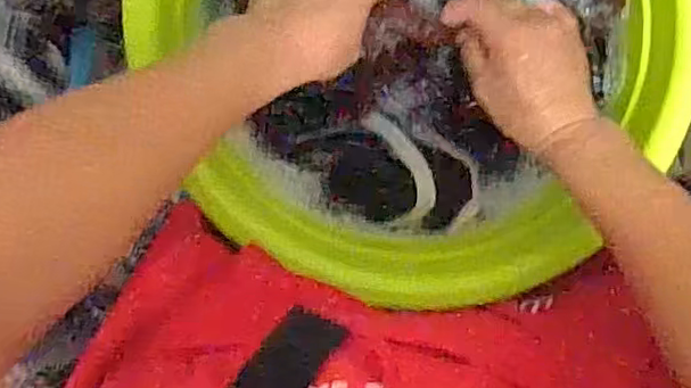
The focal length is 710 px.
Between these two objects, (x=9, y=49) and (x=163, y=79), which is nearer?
(x=163, y=79)

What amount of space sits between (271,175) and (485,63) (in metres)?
0.176

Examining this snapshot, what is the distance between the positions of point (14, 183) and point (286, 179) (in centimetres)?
25.9

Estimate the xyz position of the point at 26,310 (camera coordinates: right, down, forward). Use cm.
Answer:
(-12.3, 4.4, 29.6)

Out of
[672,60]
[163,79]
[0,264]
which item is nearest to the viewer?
[0,264]

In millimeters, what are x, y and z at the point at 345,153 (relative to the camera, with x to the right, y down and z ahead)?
(1, -32, 546)

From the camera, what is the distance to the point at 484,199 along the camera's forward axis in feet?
1.800

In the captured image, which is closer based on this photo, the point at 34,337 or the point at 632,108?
the point at 34,337

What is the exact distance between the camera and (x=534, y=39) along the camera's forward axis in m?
0.445

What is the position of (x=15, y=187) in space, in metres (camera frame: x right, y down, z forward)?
(-0.126, -0.004, 0.289)

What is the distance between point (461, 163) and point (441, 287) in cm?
10.8

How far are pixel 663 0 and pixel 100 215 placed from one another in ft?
1.313

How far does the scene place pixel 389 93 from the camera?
54.4 centimetres

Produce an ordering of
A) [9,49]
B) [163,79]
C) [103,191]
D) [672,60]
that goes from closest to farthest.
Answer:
1. [103,191]
2. [163,79]
3. [9,49]
4. [672,60]

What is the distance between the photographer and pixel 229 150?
519 millimetres

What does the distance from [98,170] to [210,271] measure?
0.118 m

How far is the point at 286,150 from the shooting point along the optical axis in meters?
0.540

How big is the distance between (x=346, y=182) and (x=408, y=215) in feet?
0.175

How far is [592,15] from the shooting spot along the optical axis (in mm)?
515

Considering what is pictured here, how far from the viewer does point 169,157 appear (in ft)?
1.166

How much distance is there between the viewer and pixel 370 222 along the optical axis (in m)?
0.543

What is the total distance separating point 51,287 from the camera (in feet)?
1.005

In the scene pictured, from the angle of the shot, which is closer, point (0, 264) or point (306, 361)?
point (0, 264)
